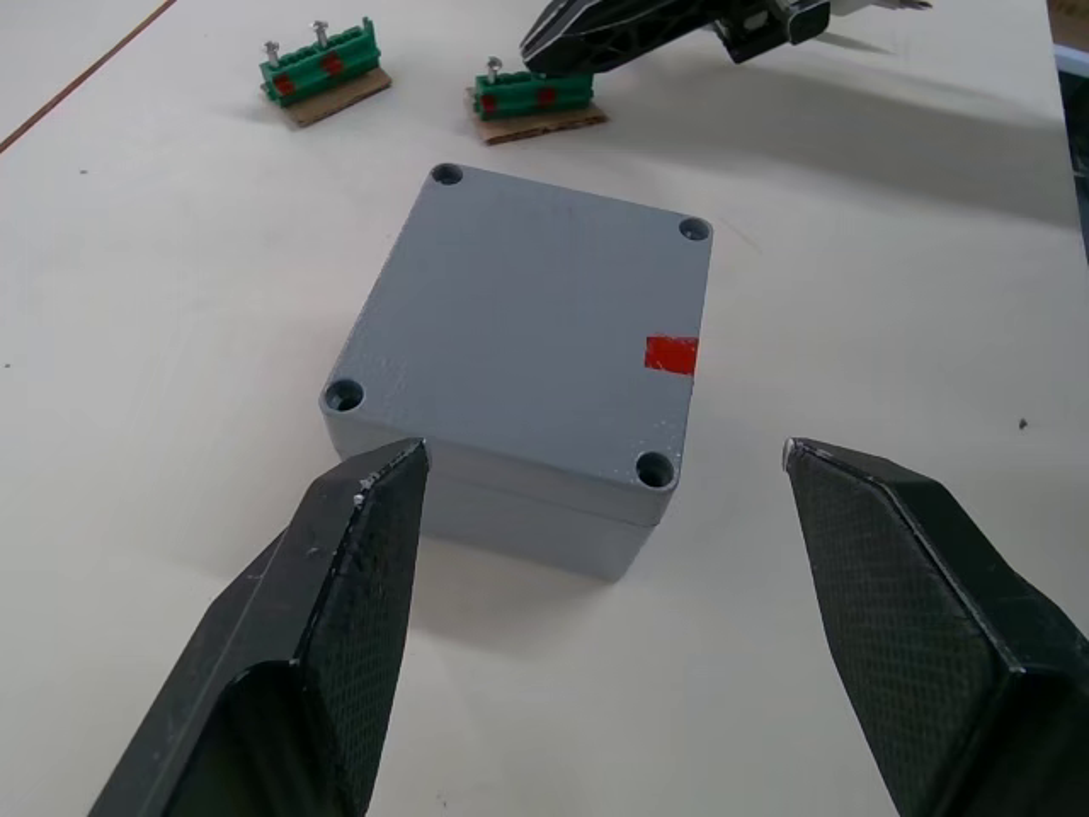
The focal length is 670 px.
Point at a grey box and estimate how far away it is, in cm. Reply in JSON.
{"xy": [528, 331], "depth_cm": 14.3}
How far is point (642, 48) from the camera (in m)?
0.25
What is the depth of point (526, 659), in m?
0.16
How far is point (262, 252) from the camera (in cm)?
22.2
